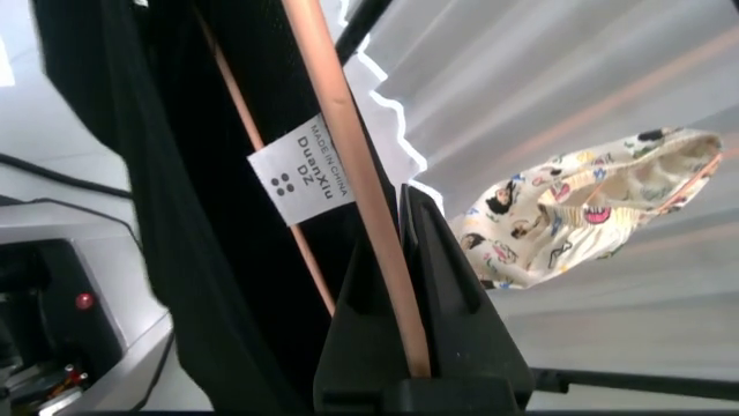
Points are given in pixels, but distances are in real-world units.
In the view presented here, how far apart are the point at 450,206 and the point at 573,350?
617 mm

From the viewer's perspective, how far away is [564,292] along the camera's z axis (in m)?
1.150

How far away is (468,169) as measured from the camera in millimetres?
1309

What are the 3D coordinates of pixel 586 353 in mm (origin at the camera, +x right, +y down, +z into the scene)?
(675, 446, 1143)

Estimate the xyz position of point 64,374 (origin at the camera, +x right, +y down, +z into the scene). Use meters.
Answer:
(-0.609, 0.338, 0.751)

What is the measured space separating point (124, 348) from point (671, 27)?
1288 mm

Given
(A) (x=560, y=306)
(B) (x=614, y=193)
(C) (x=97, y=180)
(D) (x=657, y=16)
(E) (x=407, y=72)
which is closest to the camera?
(B) (x=614, y=193)

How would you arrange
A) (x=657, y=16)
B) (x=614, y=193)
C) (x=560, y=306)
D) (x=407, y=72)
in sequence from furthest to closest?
(x=407, y=72), (x=560, y=306), (x=657, y=16), (x=614, y=193)

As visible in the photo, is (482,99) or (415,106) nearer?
(482,99)

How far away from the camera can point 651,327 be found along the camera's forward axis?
0.977m

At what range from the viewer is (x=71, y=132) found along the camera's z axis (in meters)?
0.980

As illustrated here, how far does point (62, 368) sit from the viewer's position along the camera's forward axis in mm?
747

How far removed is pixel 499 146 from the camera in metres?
1.192

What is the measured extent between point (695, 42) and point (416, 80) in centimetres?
82.4

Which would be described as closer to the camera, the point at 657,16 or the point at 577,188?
the point at 577,188

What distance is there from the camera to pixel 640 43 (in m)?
0.837

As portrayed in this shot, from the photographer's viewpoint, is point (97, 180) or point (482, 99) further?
point (482, 99)

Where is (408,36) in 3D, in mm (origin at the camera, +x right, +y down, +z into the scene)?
(155, -630, 1384)

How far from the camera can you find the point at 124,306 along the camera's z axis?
0.730m

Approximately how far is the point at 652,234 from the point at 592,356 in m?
0.441

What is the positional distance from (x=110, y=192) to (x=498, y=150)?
44.21 inches

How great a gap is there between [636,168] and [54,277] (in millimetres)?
976

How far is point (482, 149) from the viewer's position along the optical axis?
1243 mm
